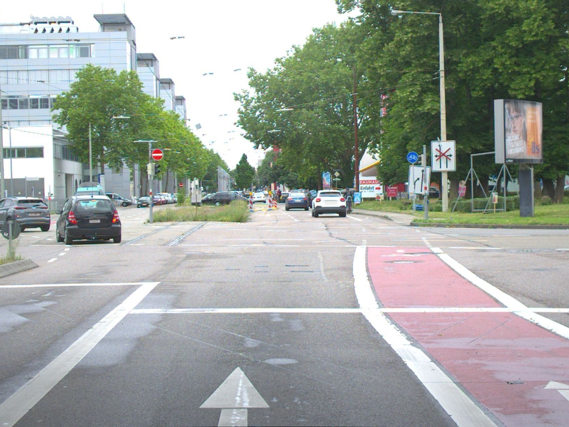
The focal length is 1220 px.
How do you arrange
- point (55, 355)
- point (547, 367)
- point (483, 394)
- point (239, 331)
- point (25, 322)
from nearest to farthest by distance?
1. point (483, 394)
2. point (547, 367)
3. point (55, 355)
4. point (239, 331)
5. point (25, 322)

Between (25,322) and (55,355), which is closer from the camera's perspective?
(55,355)

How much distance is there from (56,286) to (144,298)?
352cm

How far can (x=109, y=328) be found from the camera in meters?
14.0

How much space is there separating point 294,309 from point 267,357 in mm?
4395

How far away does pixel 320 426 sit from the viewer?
8226 mm

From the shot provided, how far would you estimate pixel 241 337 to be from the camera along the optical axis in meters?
13.0

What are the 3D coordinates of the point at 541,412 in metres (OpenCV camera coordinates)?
(1.85, 1.42, 8.79)

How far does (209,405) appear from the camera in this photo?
29.6 feet

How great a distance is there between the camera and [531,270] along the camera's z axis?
23.4m

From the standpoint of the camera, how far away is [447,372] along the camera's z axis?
10.6m

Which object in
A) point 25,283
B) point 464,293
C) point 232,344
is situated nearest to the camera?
point 232,344

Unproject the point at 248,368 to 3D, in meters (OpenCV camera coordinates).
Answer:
(-0.32, 1.37, 10.87)

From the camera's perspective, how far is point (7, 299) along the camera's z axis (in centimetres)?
1825

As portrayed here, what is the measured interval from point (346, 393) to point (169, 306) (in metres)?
7.29

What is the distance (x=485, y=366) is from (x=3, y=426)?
179 inches

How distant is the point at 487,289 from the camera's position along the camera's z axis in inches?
752

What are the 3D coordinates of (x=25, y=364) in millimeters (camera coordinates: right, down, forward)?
(-2397, 1383, 11239)

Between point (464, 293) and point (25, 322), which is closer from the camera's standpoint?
point (25, 322)

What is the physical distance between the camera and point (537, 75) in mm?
78221

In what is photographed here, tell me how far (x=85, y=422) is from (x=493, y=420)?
281 centimetres

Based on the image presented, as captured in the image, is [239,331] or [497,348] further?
[239,331]

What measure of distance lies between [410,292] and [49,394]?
9.69 meters
